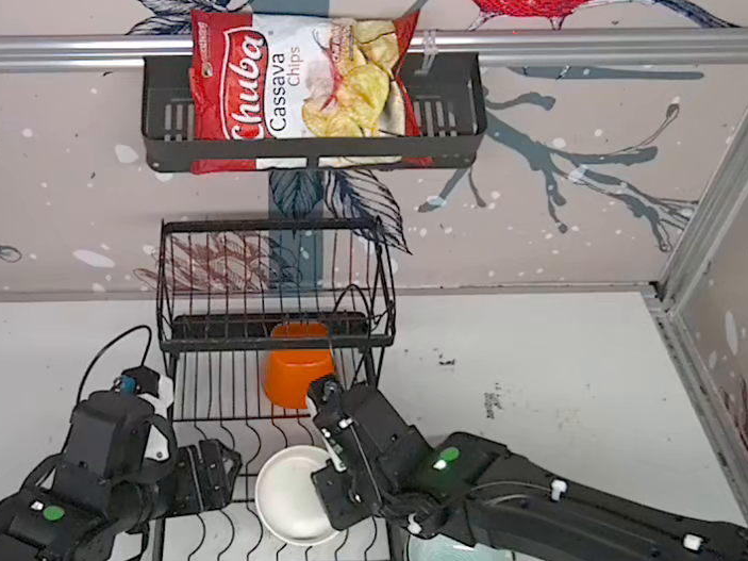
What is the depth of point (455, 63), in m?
0.93
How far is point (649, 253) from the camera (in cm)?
121.9
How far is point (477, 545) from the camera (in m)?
0.61
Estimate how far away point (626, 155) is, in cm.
109.7
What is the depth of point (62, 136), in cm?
107.0
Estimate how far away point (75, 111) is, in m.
1.03
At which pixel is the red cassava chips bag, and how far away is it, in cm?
(270, 93), 88.5 cm
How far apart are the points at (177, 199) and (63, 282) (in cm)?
25.6
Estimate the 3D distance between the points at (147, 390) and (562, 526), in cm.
38.6
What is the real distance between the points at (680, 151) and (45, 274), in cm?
96.2
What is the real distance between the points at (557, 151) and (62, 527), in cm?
87.4
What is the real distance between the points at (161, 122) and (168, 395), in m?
0.38
